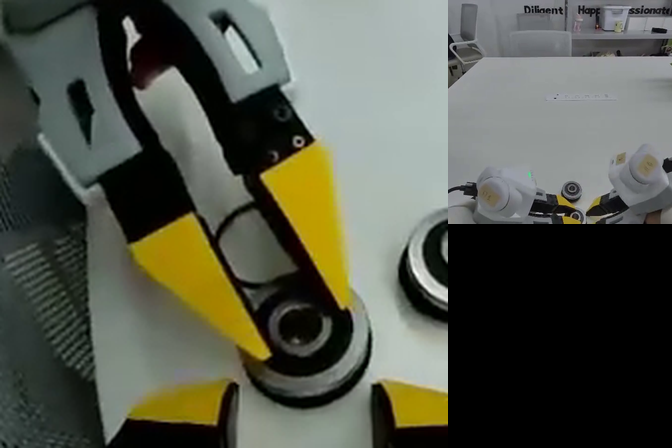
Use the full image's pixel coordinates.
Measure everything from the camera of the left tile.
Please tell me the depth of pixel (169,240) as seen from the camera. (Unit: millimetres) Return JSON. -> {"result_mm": 116}
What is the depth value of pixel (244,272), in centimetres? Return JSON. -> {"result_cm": 16.4}
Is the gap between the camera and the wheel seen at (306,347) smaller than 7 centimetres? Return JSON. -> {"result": false}
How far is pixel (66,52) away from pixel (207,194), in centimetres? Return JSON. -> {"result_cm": 9.7}
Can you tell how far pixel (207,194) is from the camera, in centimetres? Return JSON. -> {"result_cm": 19.5}
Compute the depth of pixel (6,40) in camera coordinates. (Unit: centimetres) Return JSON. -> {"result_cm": 11.7}
